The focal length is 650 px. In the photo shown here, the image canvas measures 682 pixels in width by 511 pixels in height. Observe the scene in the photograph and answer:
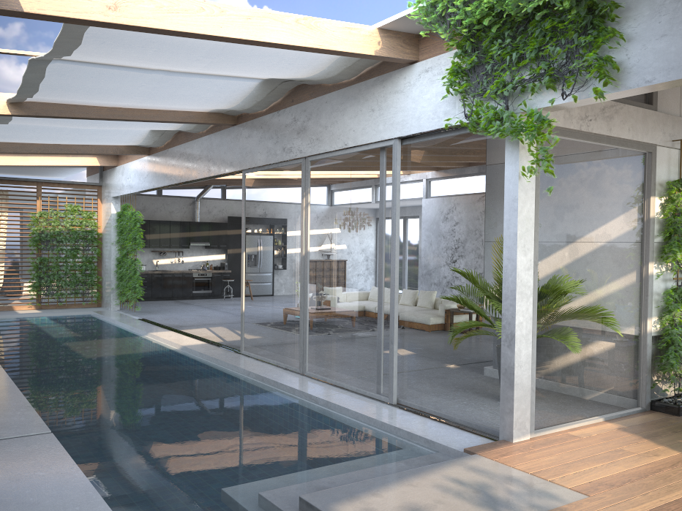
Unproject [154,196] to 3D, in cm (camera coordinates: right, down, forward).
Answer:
(-542, -172, 1898)

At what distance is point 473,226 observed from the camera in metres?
5.83

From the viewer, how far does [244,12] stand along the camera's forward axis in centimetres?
531

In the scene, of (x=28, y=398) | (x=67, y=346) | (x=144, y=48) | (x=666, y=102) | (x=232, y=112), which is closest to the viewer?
(x=144, y=48)

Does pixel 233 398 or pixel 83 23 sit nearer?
pixel 83 23

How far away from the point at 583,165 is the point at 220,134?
616cm

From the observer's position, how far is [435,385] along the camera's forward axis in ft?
20.4

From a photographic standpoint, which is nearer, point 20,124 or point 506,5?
point 506,5

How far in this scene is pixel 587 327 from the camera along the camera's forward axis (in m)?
5.92

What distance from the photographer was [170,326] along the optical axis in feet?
42.1

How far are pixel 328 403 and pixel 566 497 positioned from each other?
3084mm

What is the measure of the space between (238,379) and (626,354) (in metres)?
4.50

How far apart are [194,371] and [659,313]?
18.6ft

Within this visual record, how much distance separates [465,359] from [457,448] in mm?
924

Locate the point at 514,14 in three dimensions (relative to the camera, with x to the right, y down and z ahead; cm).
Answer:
(129, -180, 483)

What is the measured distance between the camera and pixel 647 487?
433 centimetres

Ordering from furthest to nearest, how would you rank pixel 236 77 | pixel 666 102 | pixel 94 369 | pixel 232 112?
pixel 232 112 > pixel 94 369 > pixel 236 77 > pixel 666 102

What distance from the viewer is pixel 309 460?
507cm

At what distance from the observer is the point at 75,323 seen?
13.6 m

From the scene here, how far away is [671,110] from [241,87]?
4.90 meters

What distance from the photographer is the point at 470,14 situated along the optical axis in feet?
16.9

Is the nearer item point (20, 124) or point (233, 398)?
point (233, 398)

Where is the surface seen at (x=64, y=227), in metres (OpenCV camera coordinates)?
(-6.76, -0.68, 15.96)
